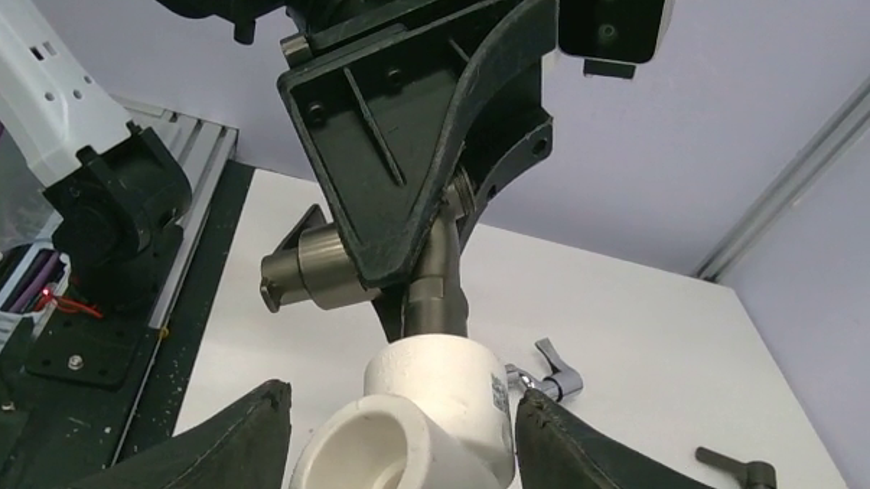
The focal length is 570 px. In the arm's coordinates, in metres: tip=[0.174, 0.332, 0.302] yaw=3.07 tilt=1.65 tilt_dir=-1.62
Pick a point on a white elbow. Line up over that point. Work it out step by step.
White elbow: at (406, 475)
Where the gripper would land: (399, 397)
Gap right in the picture ≈ -0.008 m
Gap up in the picture ≈ -0.042 m
Picture right, in the arm's axes = (cos(yaw), sin(yaw)) = (cos(3.07), sin(3.07)) = (-0.997, 0.072)
Picture up, in the arm's axes = (-sin(yaw), cos(yaw)) = (-0.072, -0.997)
Move = gap right · picture right + gap up · picture up = -0.008 · (-0.997, 0.072) + (-0.042) · (-0.072, -0.997) = (0.011, 0.041) m
Target = tip + move = (0.174, 0.332) + (0.011, 0.041) = (0.185, 0.373) m
Distance to move = √(0.011² + 0.041²) = 0.042 m
Lined up before moving (within 0.02 m)? 0.042 ≥ 0.02, so no
